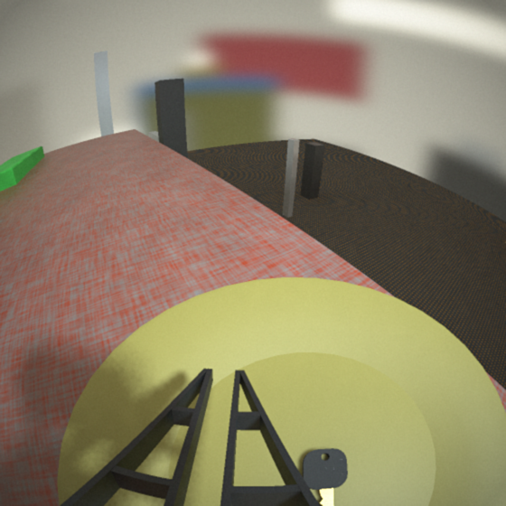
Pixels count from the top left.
[request] Are my finger tips less than 30 millimetres off from the plate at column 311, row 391? Reply YES or NO.
[reply] NO.
[request] How far is the key from where the picture was taken? [millimeters]
[reply] About 78 millimetres.
[request] Tell me the sideways offset of the key relative to the end effector. [millimeters]
[reply] Right 44 millimetres.
[request] How long is a straight line from the fingertips to point column 111, row 332? [millimeters]
[reply] About 100 millimetres.
[request] How far must the arm move sideways so the gripper is aligned with point column 145, row 349? [millimeters]
[reply] Left 47 millimetres.
